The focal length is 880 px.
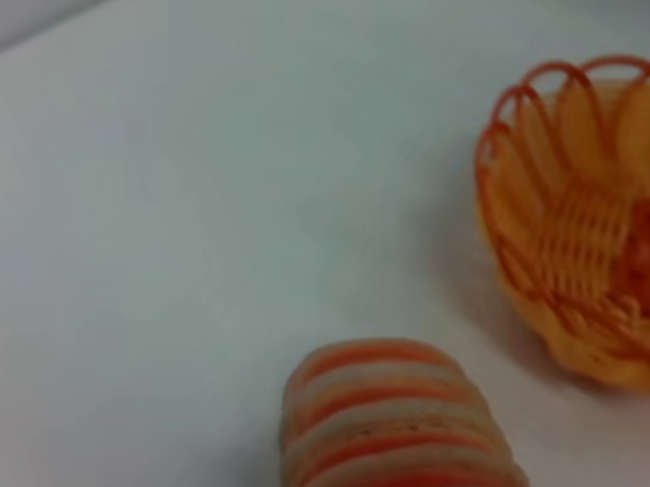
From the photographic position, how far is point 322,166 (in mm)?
387

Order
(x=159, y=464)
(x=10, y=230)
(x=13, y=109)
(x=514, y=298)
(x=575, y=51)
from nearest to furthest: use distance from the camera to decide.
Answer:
(x=159, y=464) < (x=514, y=298) < (x=10, y=230) < (x=13, y=109) < (x=575, y=51)

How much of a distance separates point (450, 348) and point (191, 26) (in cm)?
24.8

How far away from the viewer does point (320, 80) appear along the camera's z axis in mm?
443

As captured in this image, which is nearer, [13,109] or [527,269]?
[527,269]

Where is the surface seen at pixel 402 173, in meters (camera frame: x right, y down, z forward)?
(0.034, -0.031, 0.390)

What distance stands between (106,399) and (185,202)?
10.5 cm

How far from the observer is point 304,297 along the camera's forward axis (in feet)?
1.058

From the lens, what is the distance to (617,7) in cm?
54.9

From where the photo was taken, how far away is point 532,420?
0.954 ft

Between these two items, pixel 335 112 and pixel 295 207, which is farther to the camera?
pixel 335 112

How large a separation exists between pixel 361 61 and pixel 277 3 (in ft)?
0.243

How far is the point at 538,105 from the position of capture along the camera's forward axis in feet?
1.179

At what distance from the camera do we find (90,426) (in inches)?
10.51

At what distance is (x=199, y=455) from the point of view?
26.4 cm

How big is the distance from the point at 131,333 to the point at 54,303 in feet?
0.102

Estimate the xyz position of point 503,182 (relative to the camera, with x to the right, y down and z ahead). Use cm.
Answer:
(6.5, -2.2, 32.9)

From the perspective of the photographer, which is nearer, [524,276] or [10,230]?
[524,276]

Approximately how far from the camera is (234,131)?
40.0cm

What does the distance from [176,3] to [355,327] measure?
0.847ft

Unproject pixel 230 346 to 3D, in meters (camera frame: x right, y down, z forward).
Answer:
(-0.032, 0.035, 0.299)

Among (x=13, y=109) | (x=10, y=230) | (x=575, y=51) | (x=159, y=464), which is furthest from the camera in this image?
(x=575, y=51)
